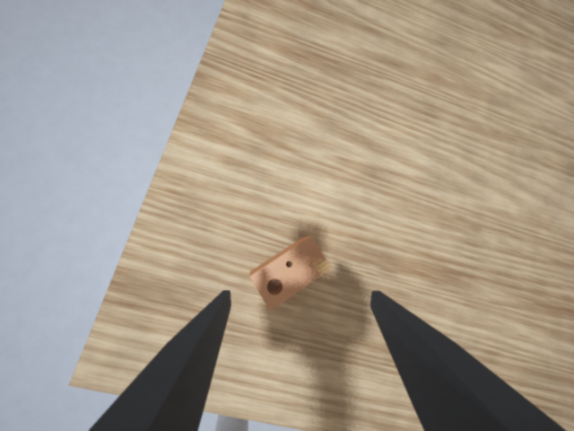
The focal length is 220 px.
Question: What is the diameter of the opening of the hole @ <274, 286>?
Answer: 1.6 cm

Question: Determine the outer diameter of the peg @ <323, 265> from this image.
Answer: 1.2 cm

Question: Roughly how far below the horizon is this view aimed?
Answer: 78°

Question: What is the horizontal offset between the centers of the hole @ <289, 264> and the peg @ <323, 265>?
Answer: 2.6 cm

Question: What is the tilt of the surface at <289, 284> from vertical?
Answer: 90°

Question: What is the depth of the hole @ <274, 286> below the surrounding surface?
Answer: 1.8 cm

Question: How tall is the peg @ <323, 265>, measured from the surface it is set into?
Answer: 3.4 cm

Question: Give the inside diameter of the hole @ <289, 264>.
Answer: 0.7 cm

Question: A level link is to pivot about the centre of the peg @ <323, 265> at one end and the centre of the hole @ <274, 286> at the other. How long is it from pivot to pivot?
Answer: 4.6 cm

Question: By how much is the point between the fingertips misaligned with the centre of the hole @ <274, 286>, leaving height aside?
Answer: 1.2 cm

